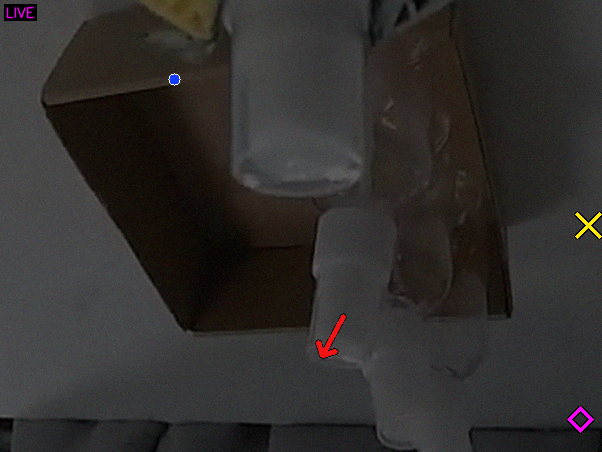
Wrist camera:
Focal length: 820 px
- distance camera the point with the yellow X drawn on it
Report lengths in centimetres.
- 38.5 cm.
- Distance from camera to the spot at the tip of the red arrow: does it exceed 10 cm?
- Yes.
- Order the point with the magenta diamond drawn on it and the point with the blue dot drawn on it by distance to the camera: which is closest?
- The point with the blue dot drawn on it.
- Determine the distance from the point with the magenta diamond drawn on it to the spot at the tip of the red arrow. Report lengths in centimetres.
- 33.6 cm.
